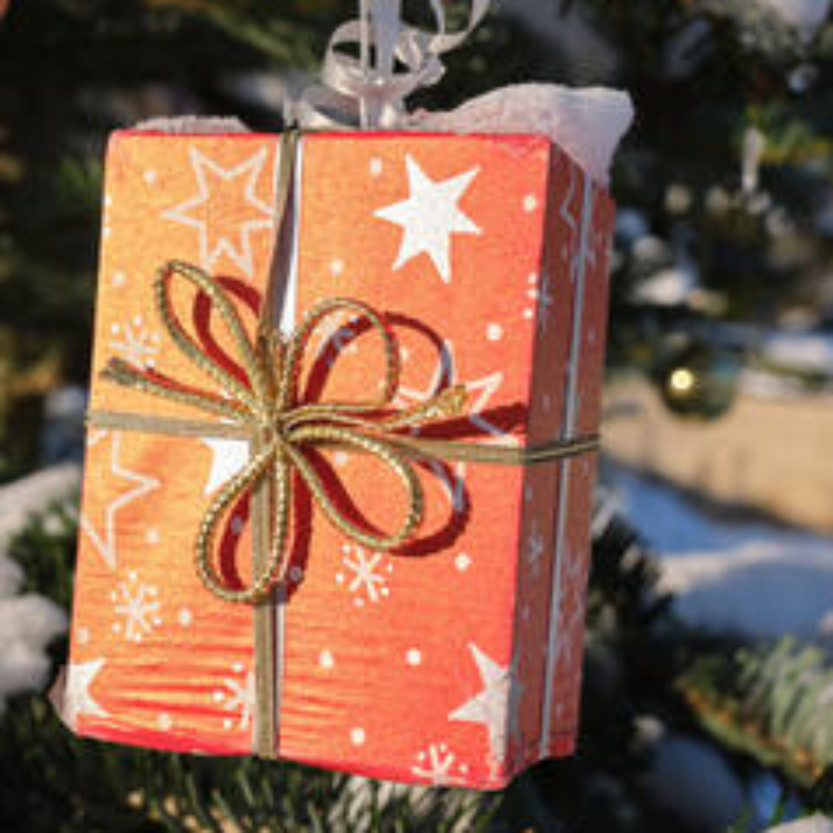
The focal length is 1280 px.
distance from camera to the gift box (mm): 210
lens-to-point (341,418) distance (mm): 206
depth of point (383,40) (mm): 213
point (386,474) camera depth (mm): 208
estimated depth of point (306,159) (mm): 209
